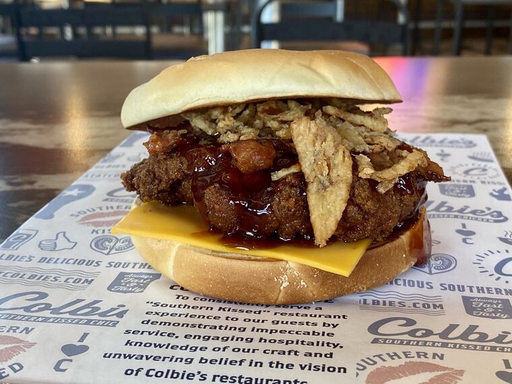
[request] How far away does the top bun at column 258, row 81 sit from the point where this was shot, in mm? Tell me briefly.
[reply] 295 millimeters from the camera.
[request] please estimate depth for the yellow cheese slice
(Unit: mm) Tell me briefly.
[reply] Maybe 309 millimeters.
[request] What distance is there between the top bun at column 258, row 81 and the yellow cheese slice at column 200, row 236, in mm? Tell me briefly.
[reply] They're about 63 millimeters apart.
